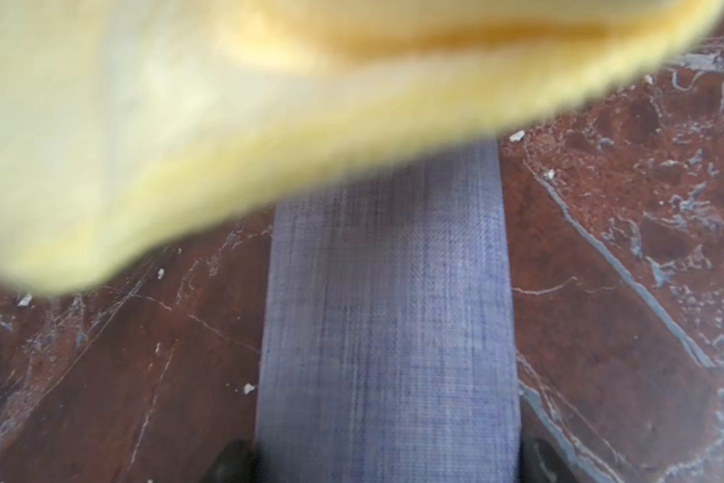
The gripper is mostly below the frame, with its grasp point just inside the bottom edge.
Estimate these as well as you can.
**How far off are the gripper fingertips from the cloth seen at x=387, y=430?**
About 1.6 cm from the cloth seen at x=387, y=430.

